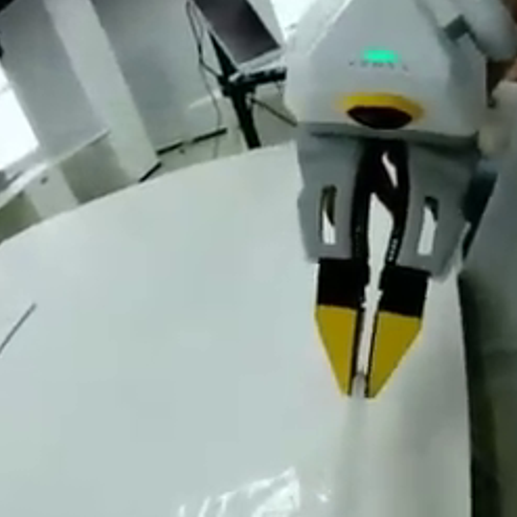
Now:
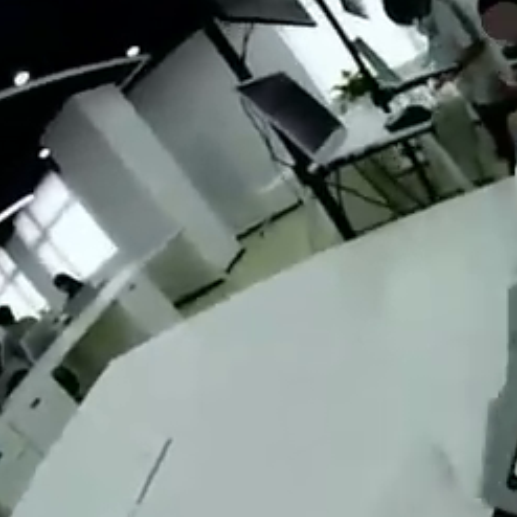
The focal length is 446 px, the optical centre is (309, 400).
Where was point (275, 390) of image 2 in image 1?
[140, 263]
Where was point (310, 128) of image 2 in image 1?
[246, 44]
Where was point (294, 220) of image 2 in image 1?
[214, 144]
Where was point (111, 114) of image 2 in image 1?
[69, 7]
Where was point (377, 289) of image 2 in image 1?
[261, 188]
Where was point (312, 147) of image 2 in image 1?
[240, 59]
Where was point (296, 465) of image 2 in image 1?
[139, 324]
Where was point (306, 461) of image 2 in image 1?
[149, 321]
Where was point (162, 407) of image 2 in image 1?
[36, 277]
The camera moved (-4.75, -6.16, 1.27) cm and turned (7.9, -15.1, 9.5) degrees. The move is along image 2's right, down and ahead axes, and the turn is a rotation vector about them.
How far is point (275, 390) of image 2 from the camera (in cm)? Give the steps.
Match in image 1: (140, 263)
Lens distortion: too large to triangulate
Depth by eye ≈ 58.3 cm
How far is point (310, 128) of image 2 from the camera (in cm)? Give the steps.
Match in image 1: (246, 44)
Lens distortion: too large to triangulate
Depth by eye ≈ 87.6 cm
